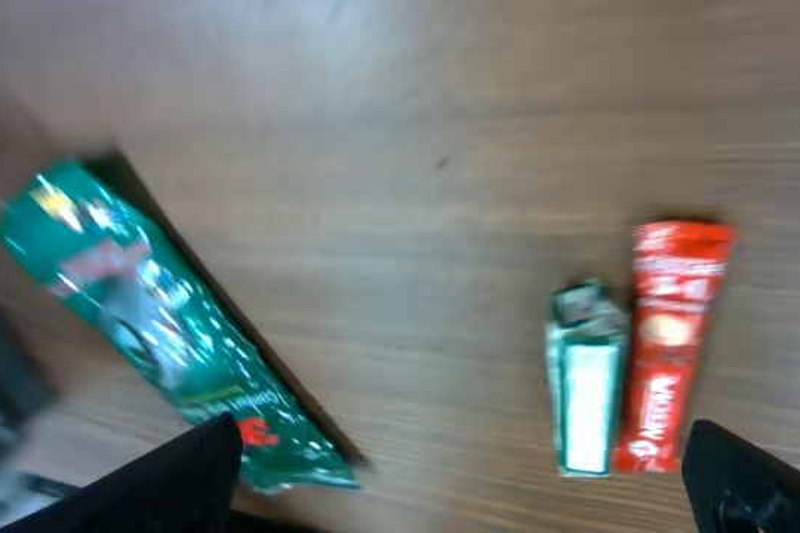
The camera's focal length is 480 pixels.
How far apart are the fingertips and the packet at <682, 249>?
133 millimetres.

